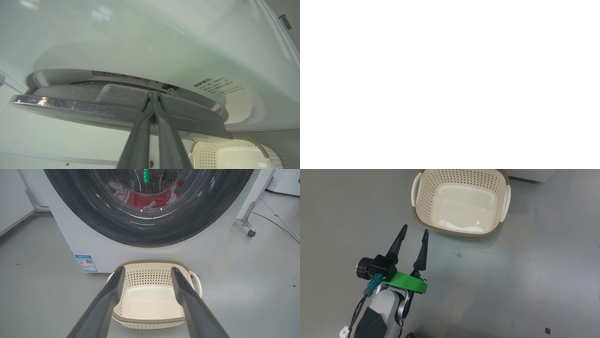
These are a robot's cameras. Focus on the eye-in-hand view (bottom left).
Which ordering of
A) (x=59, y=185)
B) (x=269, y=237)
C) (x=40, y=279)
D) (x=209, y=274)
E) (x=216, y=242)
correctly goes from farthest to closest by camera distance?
1. (x=269, y=237)
2. (x=209, y=274)
3. (x=40, y=279)
4. (x=216, y=242)
5. (x=59, y=185)

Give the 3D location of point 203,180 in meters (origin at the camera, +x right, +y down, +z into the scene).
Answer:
(0.137, -0.201, 0.287)

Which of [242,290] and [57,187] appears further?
[242,290]

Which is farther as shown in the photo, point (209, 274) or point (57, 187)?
point (209, 274)

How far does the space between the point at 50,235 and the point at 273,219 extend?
2.190 m

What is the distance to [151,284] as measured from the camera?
18.96 inches

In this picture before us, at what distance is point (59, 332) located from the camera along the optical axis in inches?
13.87

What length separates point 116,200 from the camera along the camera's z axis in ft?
1.031

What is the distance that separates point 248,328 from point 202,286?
232 millimetres

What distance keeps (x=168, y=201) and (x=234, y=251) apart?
71.2 centimetres

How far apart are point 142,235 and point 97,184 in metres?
0.172

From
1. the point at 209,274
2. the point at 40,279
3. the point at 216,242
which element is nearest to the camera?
the point at 216,242

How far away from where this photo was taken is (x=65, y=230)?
0.356 m

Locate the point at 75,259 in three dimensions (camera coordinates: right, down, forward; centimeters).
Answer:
(-37.4, 0.7, 56.6)

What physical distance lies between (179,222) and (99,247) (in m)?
0.278

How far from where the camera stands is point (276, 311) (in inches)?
19.87

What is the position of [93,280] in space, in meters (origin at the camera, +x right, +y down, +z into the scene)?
(-0.249, 0.096, 0.499)

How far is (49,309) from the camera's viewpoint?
1.290 ft

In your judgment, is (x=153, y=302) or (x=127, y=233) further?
(x=153, y=302)

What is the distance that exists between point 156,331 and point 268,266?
86.2 centimetres

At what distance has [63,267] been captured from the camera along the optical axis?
52.5 centimetres

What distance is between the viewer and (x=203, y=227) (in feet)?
1.049

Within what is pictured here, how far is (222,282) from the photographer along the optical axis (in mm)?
588
